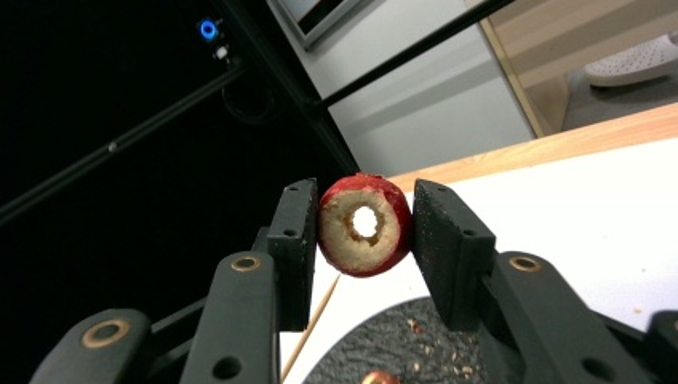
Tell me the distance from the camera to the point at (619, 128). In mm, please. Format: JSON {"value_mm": 360}
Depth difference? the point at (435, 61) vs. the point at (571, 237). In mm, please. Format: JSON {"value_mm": 1187}
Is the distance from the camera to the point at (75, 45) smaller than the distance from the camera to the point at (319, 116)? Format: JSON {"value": true}
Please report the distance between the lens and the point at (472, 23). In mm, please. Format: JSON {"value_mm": 1004}
